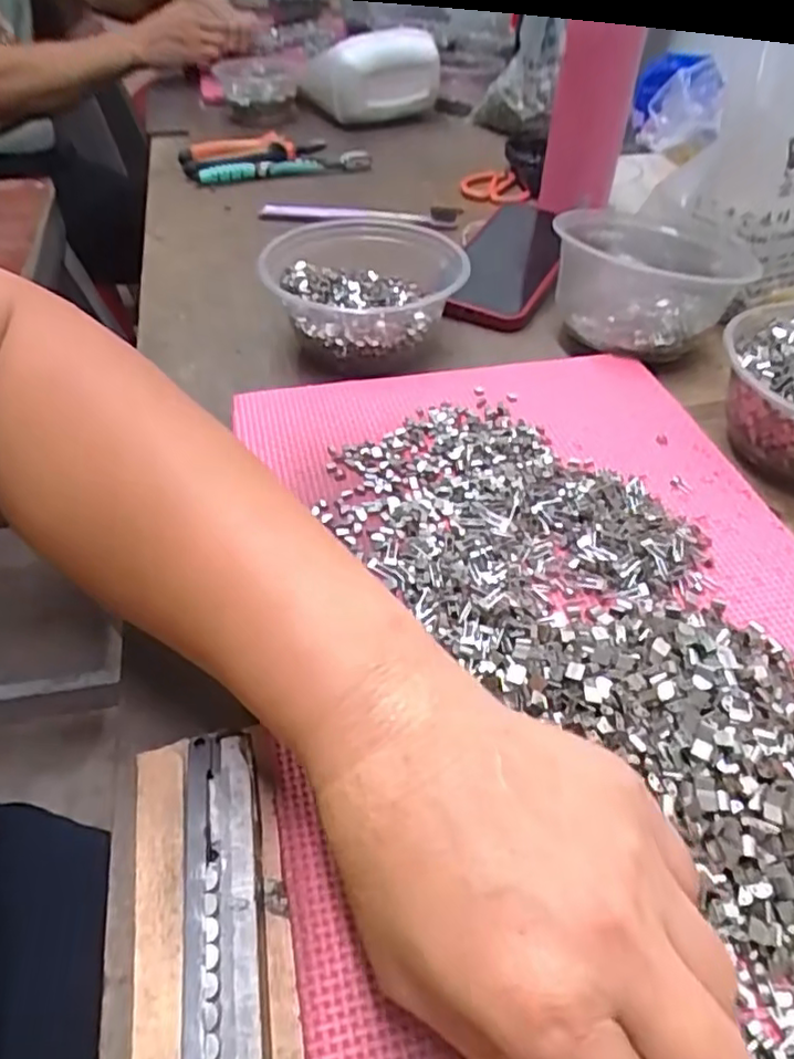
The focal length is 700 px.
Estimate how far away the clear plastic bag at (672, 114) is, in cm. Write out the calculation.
Edge pixels: (677, 52), (677, 162)
Real size ≈ 12.2 cm
Apparent size = 162 - 52 = 110 px
Depth = focal length * real size / apparent size = 700 * 12.2 / 110 = 77.6 cm
